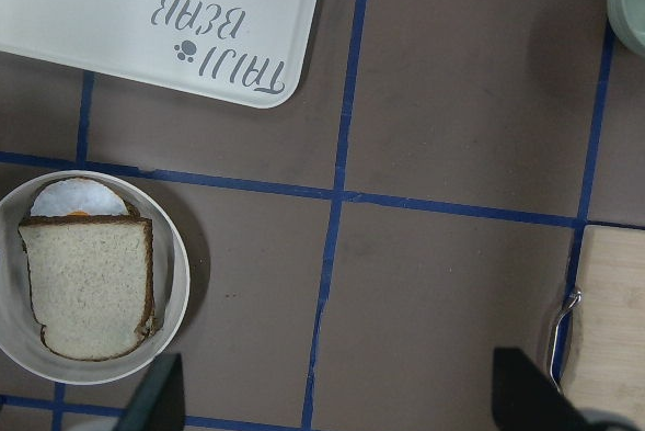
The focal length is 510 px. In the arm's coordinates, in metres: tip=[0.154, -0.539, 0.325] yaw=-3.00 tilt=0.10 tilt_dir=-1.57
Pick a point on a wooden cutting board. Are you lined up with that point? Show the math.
Wooden cutting board: at (605, 370)
Spot straight below the gripper: (306, 233)
Error right in the image ≈ 0.283 m
Error up in the image ≈ -0.137 m
Image right, in the arm's axes = (cos(yaw), sin(yaw)) = (cos(-3.00), sin(-3.00)) = (-0.990, -0.141)
Image up, in the arm's axes = (-sin(yaw), cos(yaw)) = (0.141, -0.990)
Move = error right * image right + error up * image up = 0.283 * (-0.990, -0.141) + (-0.137) * (0.141, -0.990) = (-0.299, 0.096) m
Goal = tip + move = (0.154, -0.539) + (-0.299, 0.096) = (-0.145, -0.443) m
Distance to move = sqrt((-0.299)^2 + 0.096^2) = 0.314 m
Lined up (within 0.02 m)? 0.314 >= 0.02, so no
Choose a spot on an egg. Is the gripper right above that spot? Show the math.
Egg: at (81, 196)
Spot straight below the gripper: (306, 233)
Error right in the image ≈ -0.205 m
Error up in the image ≈ 0.041 m
Image right, in the arm's axes = (cos(yaw), sin(yaw)) = (cos(-3.00), sin(-3.00)) = (-0.990, -0.141)
Image up, in the arm's axes = (-sin(yaw), cos(yaw)) = (0.141, -0.990)
Move = error right * image right + error up * image up = -0.205 * (-0.990, -0.141) + 0.041 * (0.141, -0.990) = (0.209, -0.012) m
Goal = tip + move = (0.154, -0.539) + (0.209, -0.012) = (0.363, -0.551) m
Distance to move = sqrt(0.209^2 + (-0.012)^2) = 0.209 m
Lined up (within 0.02 m)? 0.209 >= 0.02, so no
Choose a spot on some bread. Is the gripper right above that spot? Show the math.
Bread: at (91, 262)
Spot straight below the gripper: (306, 233)
Error right in the image ≈ -0.192 m
Error up in the image ≈ -0.017 m
Image right, in the arm's axes = (cos(yaw), sin(yaw)) = (cos(-3.00), sin(-3.00)) = (-0.990, -0.141)
Image up, in the arm's axes = (-sin(yaw), cos(yaw)) = (0.141, -0.990)
Move = error right * image right + error up * image up = -0.192 * (-0.990, -0.141) + (-0.017) * (0.141, -0.990) = (0.188, 0.044) m
Goal = tip + move = (0.154, -0.539) + (0.188, 0.044) = (0.342, -0.495) m
Distance to move = sqrt(0.188^2 + 0.044^2) = 0.193 m
Lined up (within 0.02 m)? 0.193 >= 0.02, so no
